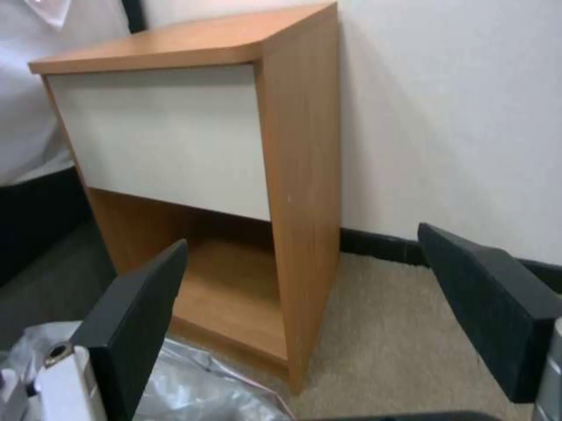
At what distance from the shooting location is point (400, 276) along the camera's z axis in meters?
0.684

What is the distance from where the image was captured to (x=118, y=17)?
639 mm

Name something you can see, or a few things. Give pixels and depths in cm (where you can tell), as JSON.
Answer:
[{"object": "garbage bag", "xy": [194, 392]}, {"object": "table", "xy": [292, 145], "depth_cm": 37.9}]

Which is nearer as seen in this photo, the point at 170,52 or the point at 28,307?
the point at 170,52

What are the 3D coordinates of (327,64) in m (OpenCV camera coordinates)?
(0.081, -0.196, 0.501)

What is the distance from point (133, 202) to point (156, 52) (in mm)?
347

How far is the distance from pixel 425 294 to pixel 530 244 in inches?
8.67

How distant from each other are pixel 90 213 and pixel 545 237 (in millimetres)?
960

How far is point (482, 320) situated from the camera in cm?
8.9

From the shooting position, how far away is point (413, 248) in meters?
0.689

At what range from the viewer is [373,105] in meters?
0.589

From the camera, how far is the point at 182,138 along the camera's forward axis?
372 millimetres

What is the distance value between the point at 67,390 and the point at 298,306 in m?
0.419

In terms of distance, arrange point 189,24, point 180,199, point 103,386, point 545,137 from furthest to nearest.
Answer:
point 189,24, point 545,137, point 180,199, point 103,386

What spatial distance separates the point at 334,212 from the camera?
2.165ft

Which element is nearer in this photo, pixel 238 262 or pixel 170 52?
pixel 170 52

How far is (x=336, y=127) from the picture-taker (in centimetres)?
60.6

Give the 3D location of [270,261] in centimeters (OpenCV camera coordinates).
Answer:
(-2.6, 8.3, 65.0)
